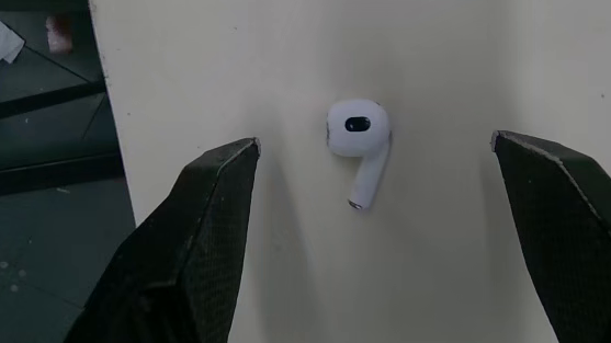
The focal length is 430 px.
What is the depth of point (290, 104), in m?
0.122
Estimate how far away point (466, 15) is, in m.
0.118
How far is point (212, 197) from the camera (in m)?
0.071
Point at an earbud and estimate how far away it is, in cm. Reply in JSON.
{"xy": [358, 121], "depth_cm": 12.0}
